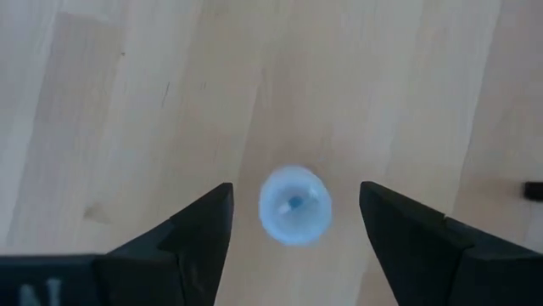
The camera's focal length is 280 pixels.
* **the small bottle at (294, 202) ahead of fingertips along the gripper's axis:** 1.0cm.
